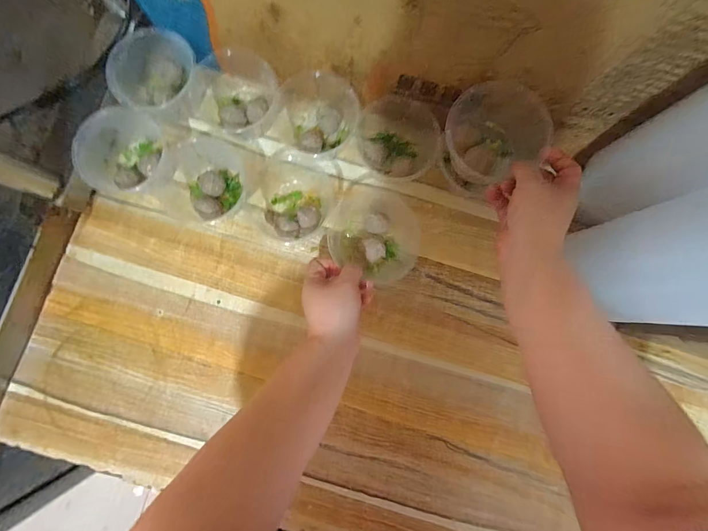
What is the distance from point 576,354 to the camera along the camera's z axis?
0.893 feet

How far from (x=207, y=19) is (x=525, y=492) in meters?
0.691

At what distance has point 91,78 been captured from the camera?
42.7 cm

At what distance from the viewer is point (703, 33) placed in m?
0.278

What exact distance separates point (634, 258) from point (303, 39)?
43.3 cm

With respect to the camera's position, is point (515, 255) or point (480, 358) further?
point (480, 358)

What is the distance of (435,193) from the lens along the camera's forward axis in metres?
0.466

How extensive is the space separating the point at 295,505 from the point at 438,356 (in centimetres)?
25.9

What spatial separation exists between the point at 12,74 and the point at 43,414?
428 mm

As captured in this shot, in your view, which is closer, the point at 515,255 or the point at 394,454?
the point at 515,255

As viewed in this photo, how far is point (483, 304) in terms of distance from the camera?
0.459m

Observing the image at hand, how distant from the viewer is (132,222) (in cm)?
46.6

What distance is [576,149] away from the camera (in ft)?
1.490

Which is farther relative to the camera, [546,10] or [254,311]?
[254,311]

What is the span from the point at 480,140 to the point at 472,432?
365mm

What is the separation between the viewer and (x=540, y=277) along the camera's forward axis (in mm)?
294

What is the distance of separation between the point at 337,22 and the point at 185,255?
337mm

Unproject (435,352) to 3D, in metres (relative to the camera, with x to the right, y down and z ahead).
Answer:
(0.108, 0.116, 0.457)

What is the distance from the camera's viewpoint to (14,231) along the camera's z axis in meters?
0.412

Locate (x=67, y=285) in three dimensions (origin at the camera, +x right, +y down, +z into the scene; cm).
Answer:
(-37.5, 2.7, 45.3)

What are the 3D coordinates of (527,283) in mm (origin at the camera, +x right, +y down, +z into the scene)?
(153, 16, 304)
